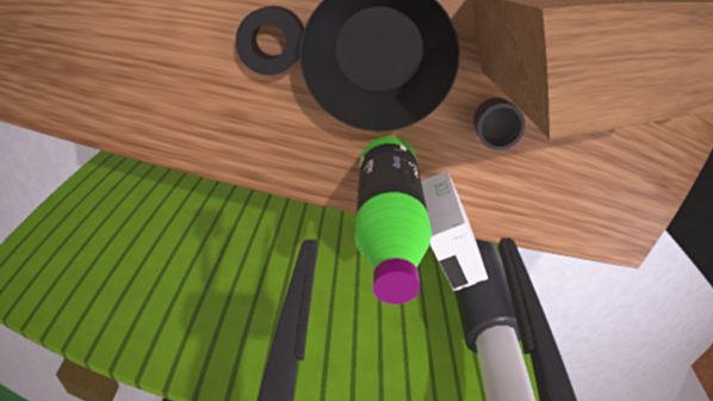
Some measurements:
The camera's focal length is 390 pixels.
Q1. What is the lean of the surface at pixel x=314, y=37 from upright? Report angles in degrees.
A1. 35

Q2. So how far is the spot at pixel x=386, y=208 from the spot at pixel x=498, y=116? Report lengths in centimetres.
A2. 16.4

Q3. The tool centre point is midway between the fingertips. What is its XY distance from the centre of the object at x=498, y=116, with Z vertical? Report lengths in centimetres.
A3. 12.0

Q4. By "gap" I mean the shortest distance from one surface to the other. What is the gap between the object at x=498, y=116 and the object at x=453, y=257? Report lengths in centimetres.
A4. 4.8

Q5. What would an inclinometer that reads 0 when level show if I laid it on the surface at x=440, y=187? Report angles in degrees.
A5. 90

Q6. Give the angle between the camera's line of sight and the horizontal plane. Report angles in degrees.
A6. 57

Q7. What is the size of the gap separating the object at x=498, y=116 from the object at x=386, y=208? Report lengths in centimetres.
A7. 6.4

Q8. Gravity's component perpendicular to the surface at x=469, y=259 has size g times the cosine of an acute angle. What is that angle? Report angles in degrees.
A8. 0

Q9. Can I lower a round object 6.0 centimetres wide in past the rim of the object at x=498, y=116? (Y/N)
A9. N.

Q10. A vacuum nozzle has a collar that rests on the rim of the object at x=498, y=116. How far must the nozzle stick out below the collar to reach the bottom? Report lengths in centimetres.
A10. 1.7

